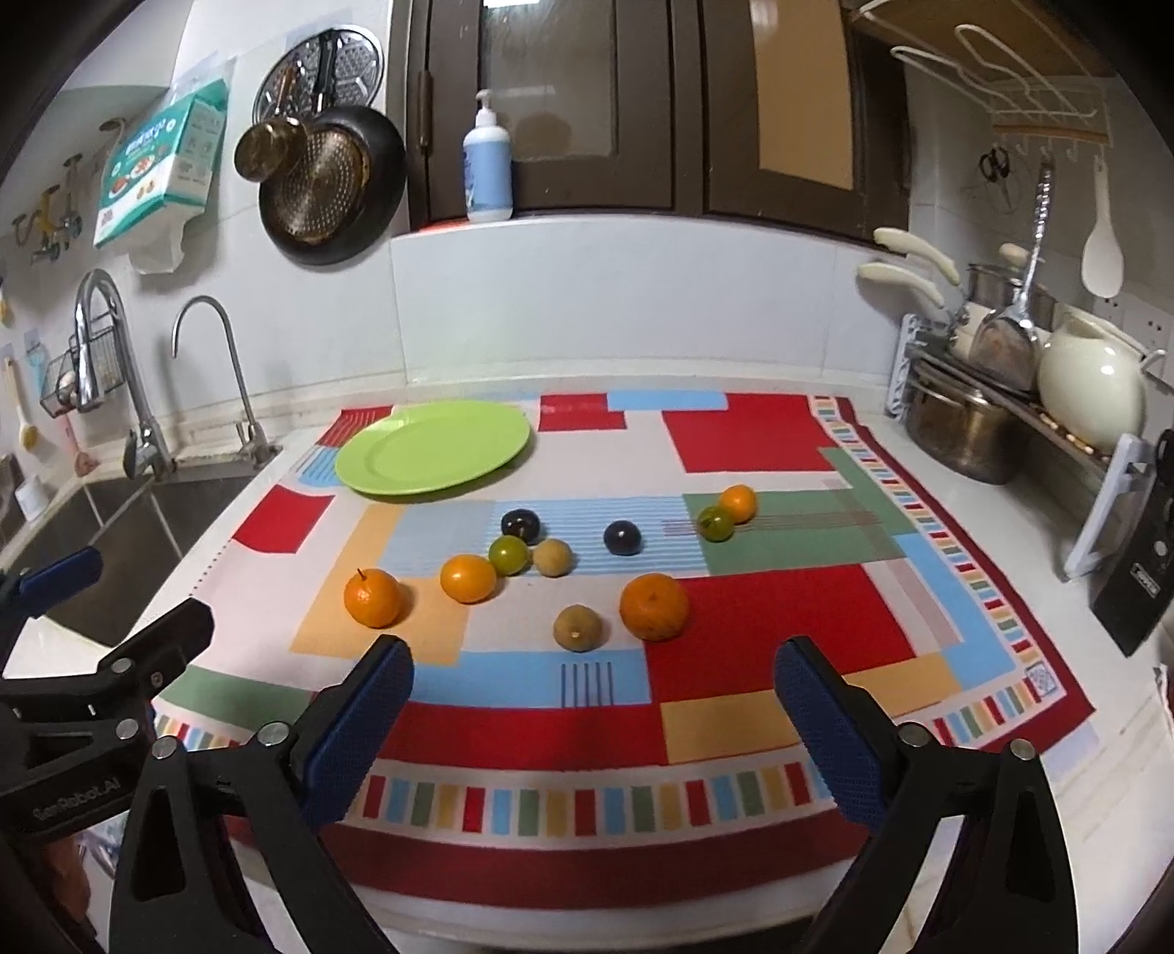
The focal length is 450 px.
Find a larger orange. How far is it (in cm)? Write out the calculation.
Location: (654, 604)
Endpoints: (619, 607), (689, 607)
Span in pixels = 689 - 619 = 70 px
Physical span ≈ 4.1 cm
Depth = focal length * physical span / span in pixels = 450 * 4.1 / 70 = 26.4 cm
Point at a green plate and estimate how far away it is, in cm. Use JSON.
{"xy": [438, 445], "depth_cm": 47.9}
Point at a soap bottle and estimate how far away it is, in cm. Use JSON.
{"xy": [486, 144], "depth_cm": 39.7}
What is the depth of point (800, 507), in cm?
38.1
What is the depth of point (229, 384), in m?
0.534
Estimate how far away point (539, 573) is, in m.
0.315
